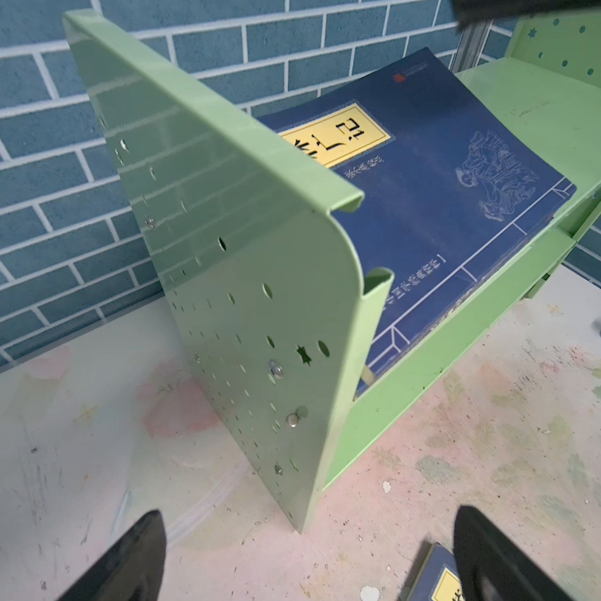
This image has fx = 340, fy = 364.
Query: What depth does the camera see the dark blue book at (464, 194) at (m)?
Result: ~0.172m
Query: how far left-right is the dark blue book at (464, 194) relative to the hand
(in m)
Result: right: 0.081m
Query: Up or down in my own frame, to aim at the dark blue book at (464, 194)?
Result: up
